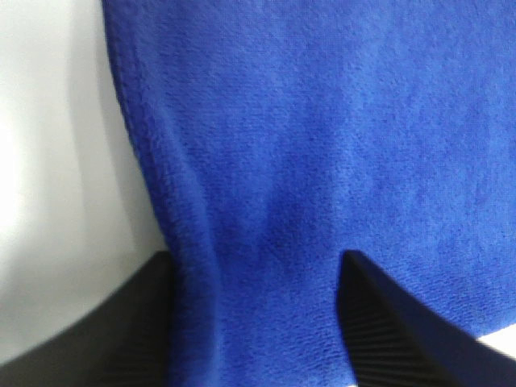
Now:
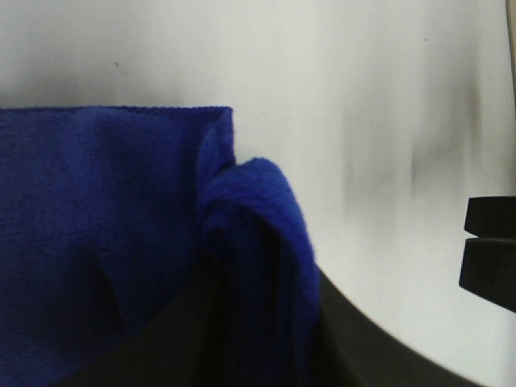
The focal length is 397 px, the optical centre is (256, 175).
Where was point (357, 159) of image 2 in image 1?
out of view
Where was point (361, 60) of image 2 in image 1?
out of view
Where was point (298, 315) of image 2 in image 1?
moved
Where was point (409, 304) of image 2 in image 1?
out of view
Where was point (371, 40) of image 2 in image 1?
out of view
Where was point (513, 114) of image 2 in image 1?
out of view
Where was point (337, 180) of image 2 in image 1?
out of view
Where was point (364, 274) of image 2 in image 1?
out of view
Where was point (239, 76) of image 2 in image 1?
out of view
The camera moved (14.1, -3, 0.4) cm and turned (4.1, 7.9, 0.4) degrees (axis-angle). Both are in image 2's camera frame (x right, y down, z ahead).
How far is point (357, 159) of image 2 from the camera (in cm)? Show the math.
Same point in image 1: out of view, so can't triangulate
Depth ~ 27.1 cm
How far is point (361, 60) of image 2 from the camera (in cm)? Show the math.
Same point in image 1: out of view, so can't triangulate
Depth ~ 26.8 cm
